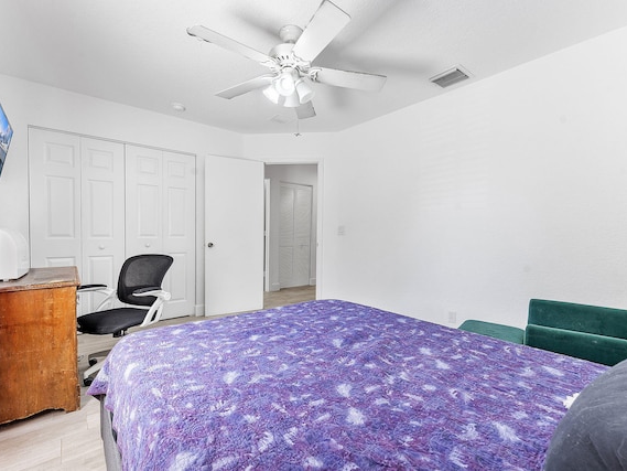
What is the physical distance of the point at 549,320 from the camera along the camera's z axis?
2.02 meters

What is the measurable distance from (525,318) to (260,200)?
3.25 m

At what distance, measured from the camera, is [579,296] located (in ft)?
7.31

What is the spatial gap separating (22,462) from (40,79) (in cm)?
304

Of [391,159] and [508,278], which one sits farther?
[391,159]

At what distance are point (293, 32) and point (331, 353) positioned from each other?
1986mm

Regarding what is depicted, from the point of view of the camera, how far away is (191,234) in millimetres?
3904

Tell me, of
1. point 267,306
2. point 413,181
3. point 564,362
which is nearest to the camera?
point 564,362

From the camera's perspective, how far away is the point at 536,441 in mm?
706

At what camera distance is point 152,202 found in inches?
140

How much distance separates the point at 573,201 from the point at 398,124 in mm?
1830

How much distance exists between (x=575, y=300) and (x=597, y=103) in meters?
1.40

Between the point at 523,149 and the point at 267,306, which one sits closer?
the point at 523,149

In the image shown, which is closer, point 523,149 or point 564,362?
point 564,362

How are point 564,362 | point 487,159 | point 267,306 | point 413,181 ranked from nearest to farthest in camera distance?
1. point 564,362
2. point 487,159
3. point 413,181
4. point 267,306

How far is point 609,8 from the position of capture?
186 cm

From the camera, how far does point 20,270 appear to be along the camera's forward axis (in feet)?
6.11

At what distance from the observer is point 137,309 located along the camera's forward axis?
257 cm

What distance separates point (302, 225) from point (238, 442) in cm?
562

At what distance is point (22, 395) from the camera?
1679mm

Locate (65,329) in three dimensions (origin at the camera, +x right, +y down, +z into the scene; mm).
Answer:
(-1486, 560, 1778)

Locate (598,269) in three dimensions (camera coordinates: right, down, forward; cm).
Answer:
(198, 24, 214)

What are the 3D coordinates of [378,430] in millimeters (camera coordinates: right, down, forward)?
(158, 477, 743)
